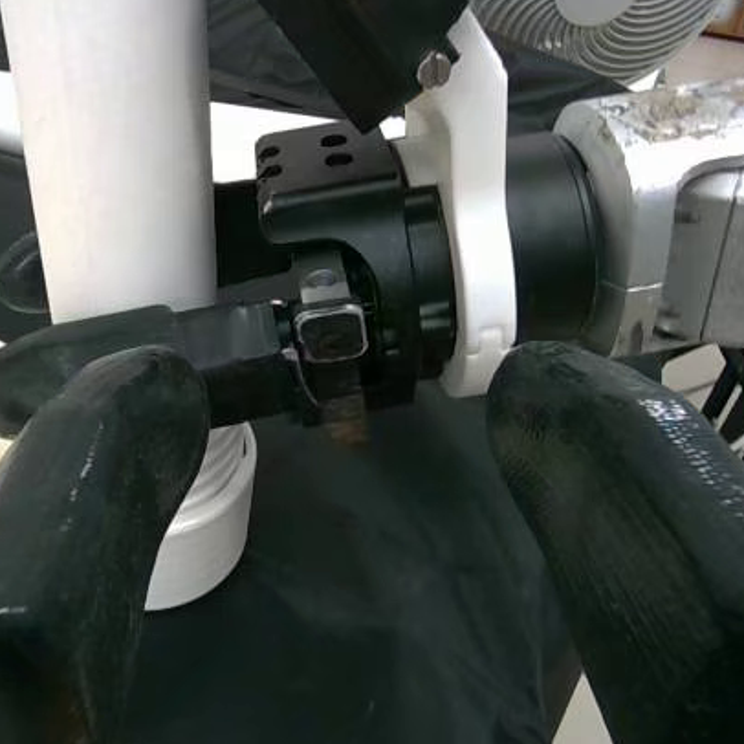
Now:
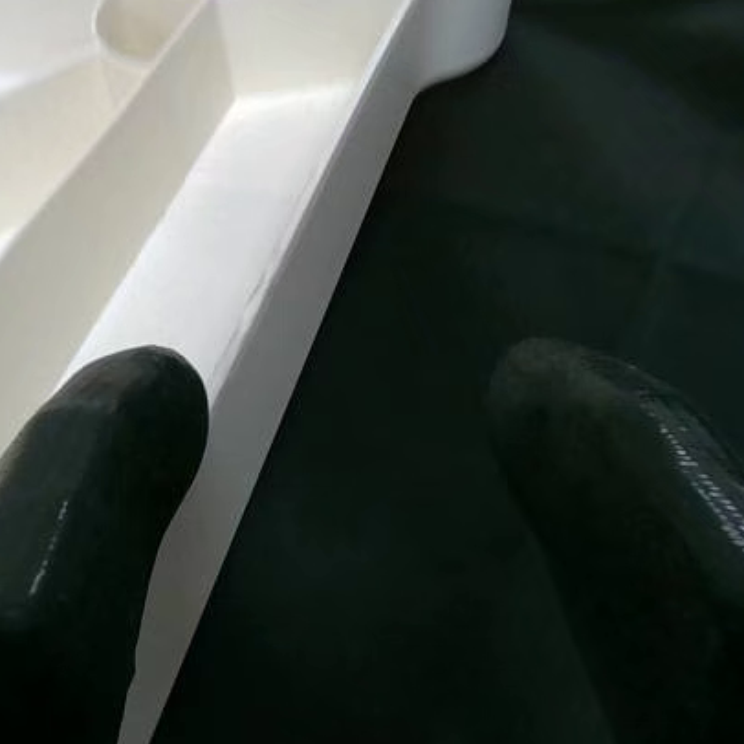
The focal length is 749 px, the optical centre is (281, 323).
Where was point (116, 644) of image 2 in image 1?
on the gripper
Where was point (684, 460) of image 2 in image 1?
on the gripper
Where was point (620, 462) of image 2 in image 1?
on the gripper
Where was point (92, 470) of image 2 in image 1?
on the gripper
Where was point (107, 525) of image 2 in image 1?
on the gripper
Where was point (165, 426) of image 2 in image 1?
on the gripper
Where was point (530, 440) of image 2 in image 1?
on the gripper
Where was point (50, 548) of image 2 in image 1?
on the gripper
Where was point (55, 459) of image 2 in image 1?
on the gripper
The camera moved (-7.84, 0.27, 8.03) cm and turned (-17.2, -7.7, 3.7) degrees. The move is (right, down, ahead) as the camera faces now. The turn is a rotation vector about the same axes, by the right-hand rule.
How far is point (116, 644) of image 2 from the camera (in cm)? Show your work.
Same point in image 1: it moves with the camera, so can't triangulate
Depth ≈ 6.5 cm
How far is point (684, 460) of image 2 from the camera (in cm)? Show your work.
Same point in image 1: it moves with the camera, so can't triangulate
Depth ≈ 6.4 cm
